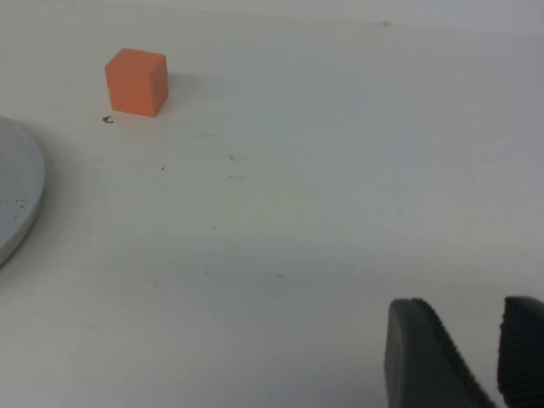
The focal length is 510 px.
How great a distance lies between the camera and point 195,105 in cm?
41.9

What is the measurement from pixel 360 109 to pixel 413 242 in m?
0.150

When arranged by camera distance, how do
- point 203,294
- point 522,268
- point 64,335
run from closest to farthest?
point 64,335, point 203,294, point 522,268

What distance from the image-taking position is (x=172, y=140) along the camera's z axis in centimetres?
38.3

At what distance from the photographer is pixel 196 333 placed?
0.866 feet

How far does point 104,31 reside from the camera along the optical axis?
19.75 inches

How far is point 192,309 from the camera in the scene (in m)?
0.274

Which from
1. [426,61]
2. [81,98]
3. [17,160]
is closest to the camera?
[17,160]

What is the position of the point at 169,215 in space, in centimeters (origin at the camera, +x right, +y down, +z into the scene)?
(-6.5, 0.7, 32.5)

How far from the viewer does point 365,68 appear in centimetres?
48.3

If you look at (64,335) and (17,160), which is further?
(17,160)

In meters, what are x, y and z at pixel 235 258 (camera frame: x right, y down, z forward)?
(-0.022, 0.032, 0.302)

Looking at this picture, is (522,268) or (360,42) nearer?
(522,268)

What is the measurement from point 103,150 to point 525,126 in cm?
33.4

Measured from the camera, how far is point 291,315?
277 millimetres

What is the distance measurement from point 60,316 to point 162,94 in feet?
0.680

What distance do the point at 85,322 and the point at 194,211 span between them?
98 millimetres

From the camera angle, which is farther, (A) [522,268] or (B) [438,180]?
(B) [438,180]

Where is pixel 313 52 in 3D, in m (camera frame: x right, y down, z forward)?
(0.040, -0.145, 0.499)

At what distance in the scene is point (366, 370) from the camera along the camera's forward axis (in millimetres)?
256

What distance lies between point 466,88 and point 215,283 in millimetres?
310

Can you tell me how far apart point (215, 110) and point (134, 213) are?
0.130 m

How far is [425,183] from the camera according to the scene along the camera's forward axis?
14.39 inches
